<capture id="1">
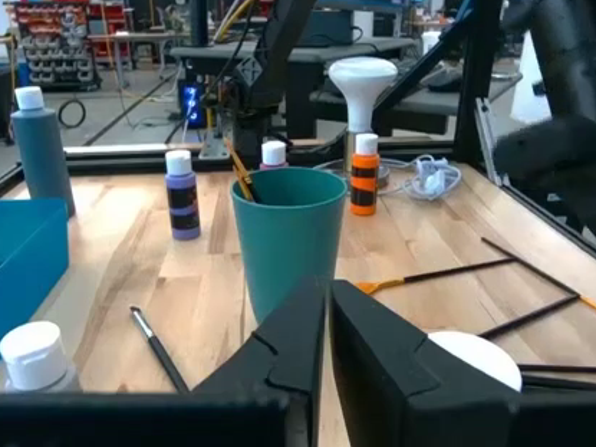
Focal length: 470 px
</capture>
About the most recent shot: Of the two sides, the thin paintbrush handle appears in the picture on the right.
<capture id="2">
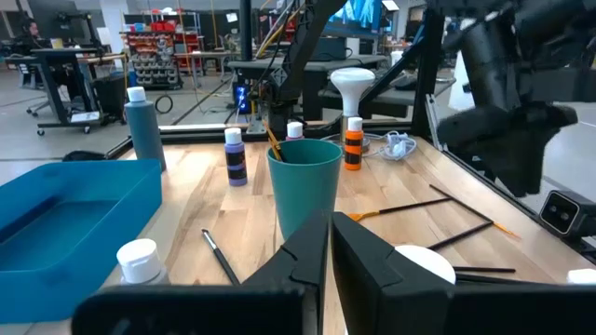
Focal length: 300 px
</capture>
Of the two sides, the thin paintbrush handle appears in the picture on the right.
